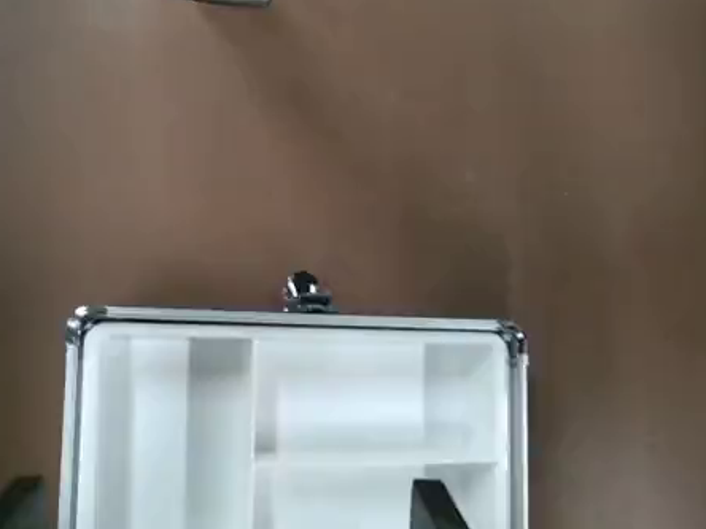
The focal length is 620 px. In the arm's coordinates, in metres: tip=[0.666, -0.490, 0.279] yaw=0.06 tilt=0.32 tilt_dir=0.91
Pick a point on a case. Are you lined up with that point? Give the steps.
Case: at (247, 447)
Going straight down, the gripper lands at: (182, 416)
Error right in the picture: about 0.035 m
Error up in the picture: about -0.016 m
Picture right, in the arm's axes = (cos(yaw), sin(yaw)) = (cos(0.06), sin(0.06)) = (0.998, 0.060)
Picture up, in the arm's axes = (-sin(yaw), cos(yaw)) = (-0.060, 0.998)
Move = error right * picture right + error up * picture up = 0.035 * (0.998, 0.060) + (-0.016) * (-0.060, 0.998) = (0.036, -0.014) m
Target = tip + move = (0.666, -0.490) + (0.036, -0.014) = (0.702, -0.504) m
Length of the move = sqrt(0.036^2 + (-0.014)^2) = 0.039 m
Lined up (within 0.02 m)? 0.039 >= 0.02, so no
